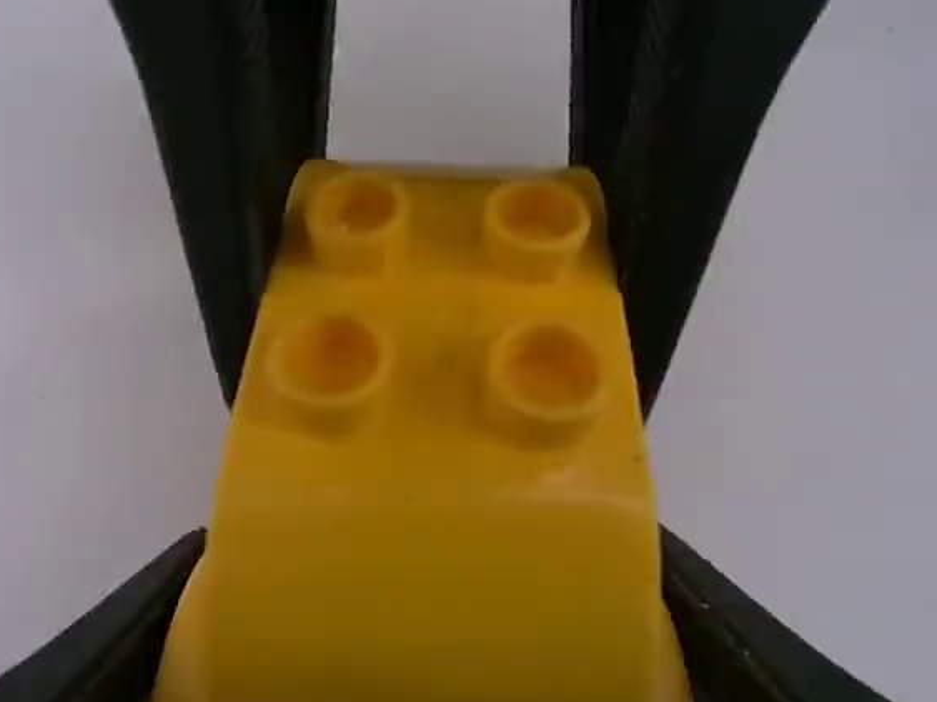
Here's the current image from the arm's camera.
Operator: Test item: indicate whether the studs at pixel [541, 375] is located left or right of the gripper.
Robot: right
Operator: What depth does the camera see the studs at pixel [541, 375] at (centimeters)? Just the number.
Robot: 5.6
Operator: What's the tool-frame vertical offset between the gripper's line and the studs at pixel [541, 375] (centimeters)? Just the number. Positive means down.
Robot: -4.4
